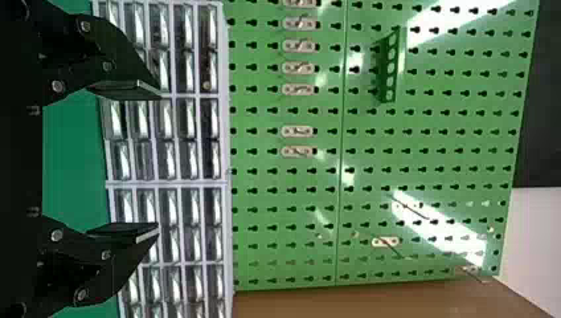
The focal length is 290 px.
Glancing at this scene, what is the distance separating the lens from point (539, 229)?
3.279 feet

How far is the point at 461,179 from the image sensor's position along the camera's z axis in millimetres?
792

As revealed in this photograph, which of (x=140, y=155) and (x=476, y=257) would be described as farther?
(x=476, y=257)

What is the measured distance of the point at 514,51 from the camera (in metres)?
0.746

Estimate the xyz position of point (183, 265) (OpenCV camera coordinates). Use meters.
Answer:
(-0.203, 0.214, 0.586)

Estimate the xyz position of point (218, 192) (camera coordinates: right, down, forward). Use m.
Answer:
(-0.126, 0.062, 0.573)

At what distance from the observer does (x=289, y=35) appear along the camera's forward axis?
2.261ft

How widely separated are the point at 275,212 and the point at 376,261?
327 mm

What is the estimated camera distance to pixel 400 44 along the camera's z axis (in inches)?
25.11

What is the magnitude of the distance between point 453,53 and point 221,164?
0.658 m

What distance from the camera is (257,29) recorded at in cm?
68.0

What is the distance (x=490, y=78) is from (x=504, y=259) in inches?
26.19

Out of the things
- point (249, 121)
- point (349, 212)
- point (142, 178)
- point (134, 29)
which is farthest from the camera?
point (349, 212)

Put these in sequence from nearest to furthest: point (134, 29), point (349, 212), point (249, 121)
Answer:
point (134, 29) → point (249, 121) → point (349, 212)

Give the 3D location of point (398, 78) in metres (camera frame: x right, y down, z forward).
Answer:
(0.268, -0.190, 0.653)

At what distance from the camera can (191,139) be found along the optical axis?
0.557 meters

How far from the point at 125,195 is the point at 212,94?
0.260 m

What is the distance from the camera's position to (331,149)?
0.748 metres

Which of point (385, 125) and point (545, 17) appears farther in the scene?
point (545, 17)

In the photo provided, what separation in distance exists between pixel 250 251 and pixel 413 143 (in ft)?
1.717

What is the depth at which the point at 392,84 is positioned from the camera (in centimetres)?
67.3

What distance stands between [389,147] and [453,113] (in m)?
0.195

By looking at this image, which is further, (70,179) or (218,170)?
(218,170)
